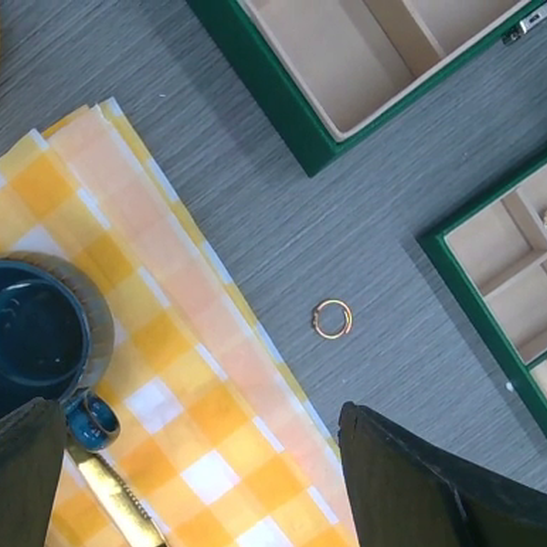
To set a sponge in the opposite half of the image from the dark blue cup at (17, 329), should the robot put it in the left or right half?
right
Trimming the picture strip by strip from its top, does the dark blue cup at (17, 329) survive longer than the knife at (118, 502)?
no
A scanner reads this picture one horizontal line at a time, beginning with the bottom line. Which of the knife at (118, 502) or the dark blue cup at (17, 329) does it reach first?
the knife
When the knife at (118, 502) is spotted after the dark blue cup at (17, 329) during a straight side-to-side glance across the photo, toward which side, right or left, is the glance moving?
right
